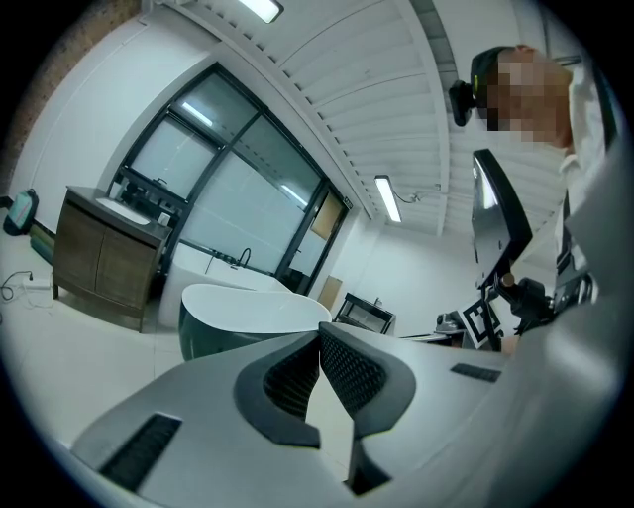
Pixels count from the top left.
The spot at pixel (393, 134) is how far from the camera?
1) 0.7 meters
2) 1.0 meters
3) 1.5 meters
3) 1.5 meters
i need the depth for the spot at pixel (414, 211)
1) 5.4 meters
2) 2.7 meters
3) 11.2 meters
2) 2.7 meters
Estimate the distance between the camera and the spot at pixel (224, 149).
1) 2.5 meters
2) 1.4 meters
2) 1.4 meters
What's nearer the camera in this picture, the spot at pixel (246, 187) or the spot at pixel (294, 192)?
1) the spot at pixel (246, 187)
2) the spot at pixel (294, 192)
1) the spot at pixel (246, 187)
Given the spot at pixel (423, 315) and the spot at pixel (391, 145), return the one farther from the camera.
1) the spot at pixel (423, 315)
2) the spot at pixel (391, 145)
1) the spot at pixel (423, 315)
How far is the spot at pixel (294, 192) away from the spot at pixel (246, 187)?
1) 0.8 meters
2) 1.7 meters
1) 0.8 meters
